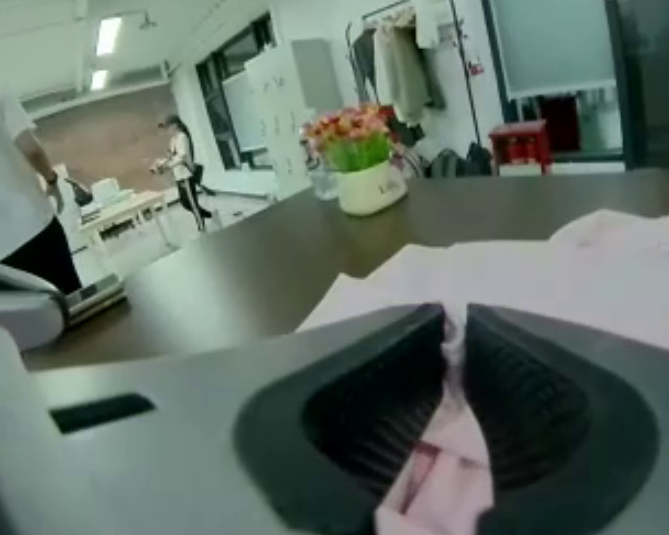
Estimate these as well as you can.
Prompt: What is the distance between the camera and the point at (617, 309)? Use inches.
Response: 8.3 in

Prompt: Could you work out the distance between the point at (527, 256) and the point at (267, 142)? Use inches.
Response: 145.9 in

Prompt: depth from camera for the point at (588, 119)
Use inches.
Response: 69.1 in

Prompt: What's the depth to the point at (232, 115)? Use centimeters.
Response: 572.9 cm

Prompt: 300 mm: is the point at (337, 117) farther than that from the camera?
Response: yes

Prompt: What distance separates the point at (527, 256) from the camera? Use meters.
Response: 0.306 m

